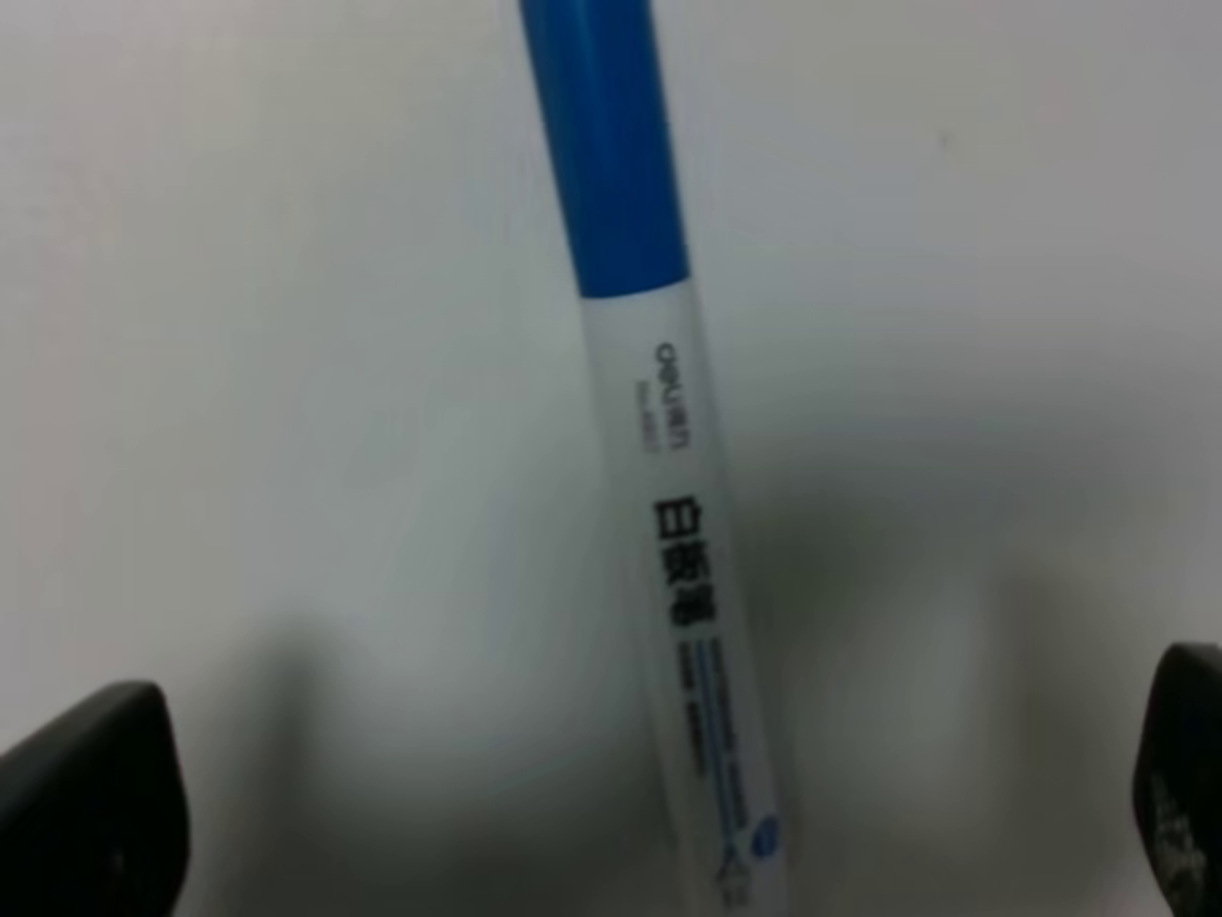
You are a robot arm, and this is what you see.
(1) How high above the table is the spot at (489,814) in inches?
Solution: Roughly 0.0 in
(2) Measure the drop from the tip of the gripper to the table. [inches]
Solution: Roughly 1.7 in
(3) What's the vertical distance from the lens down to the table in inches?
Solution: Roughly 5.9 in
